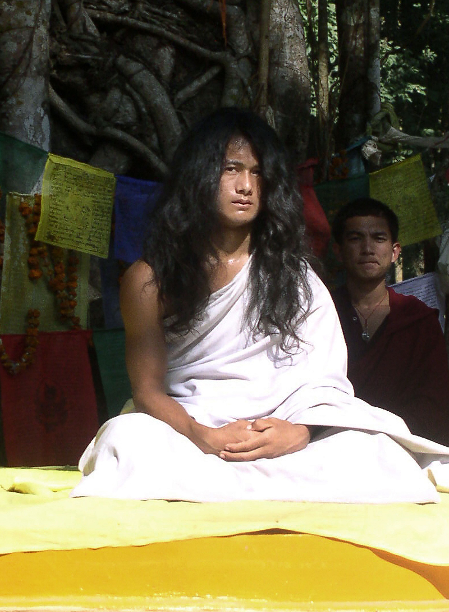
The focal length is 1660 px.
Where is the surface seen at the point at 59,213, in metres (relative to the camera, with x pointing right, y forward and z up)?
(-0.80, 8.03, 0.45)

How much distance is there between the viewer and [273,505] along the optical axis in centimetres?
479

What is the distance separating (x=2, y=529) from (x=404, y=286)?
5.34 m

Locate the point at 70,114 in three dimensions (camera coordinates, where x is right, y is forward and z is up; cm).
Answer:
(-90, 968, 112)

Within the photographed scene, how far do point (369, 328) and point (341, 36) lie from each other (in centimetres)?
404

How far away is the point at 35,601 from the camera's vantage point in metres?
4.27

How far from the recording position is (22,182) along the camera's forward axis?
25.9 ft

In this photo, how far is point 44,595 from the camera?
4.30m

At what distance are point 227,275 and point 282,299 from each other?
0.26m

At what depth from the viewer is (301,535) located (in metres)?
4.37

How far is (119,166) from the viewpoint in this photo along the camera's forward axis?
9828mm

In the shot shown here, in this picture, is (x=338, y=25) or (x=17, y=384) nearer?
(x=17, y=384)

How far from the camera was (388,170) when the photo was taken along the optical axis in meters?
9.04

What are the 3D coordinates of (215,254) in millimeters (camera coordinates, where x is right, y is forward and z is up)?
(-33, 5867, 181)

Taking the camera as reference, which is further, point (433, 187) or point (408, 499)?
point (433, 187)

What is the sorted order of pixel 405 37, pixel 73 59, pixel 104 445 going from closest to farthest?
pixel 104 445, pixel 73 59, pixel 405 37

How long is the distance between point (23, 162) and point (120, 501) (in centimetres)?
345

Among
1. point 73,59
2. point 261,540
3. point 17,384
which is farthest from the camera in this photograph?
point 73,59

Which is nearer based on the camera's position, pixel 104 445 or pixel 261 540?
pixel 261 540

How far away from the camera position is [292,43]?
10.8 m

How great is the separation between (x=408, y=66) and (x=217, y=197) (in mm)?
14077

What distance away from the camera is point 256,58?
34.6 feet

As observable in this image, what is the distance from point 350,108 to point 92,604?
7044 millimetres
